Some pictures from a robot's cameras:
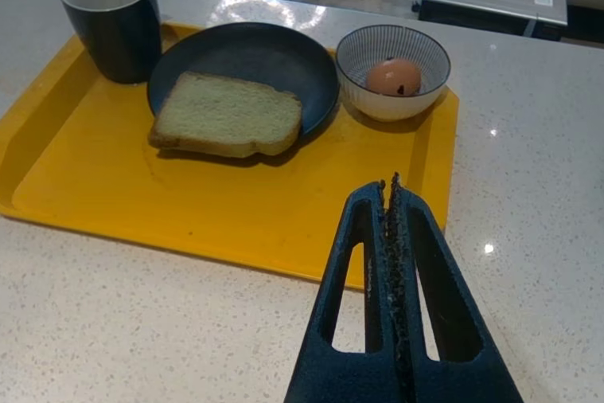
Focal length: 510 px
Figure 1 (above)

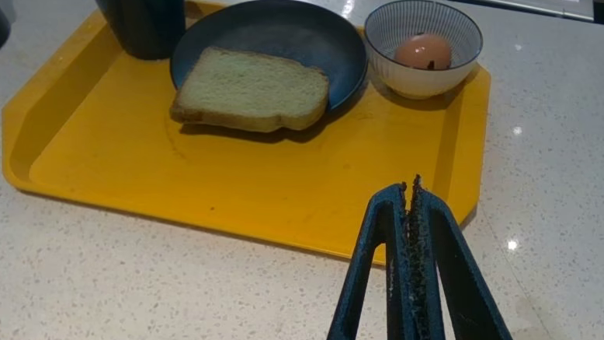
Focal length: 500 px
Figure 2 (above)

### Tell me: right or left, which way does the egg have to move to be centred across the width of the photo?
left

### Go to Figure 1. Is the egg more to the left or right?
right

